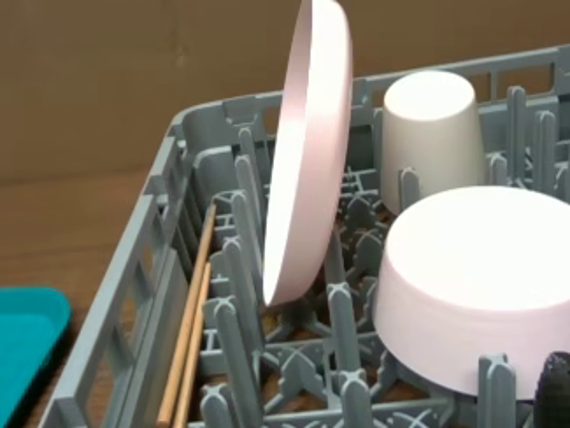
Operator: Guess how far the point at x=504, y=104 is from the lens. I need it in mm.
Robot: 486 mm
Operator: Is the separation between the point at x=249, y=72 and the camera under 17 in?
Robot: no
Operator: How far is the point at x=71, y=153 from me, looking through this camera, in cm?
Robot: 64.7 cm
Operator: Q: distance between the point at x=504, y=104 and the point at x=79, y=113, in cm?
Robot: 43.7 cm
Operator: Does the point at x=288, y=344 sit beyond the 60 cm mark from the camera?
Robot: no
